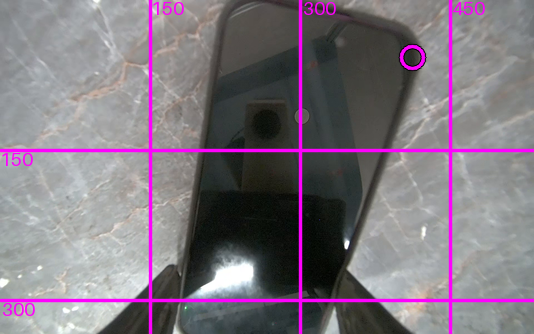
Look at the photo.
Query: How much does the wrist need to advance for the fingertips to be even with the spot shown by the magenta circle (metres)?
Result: About 0.025 metres.
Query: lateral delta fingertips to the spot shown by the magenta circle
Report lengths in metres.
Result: Right by 0.062 metres.
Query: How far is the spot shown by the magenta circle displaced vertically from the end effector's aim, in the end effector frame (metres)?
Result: Up by 0.091 metres.
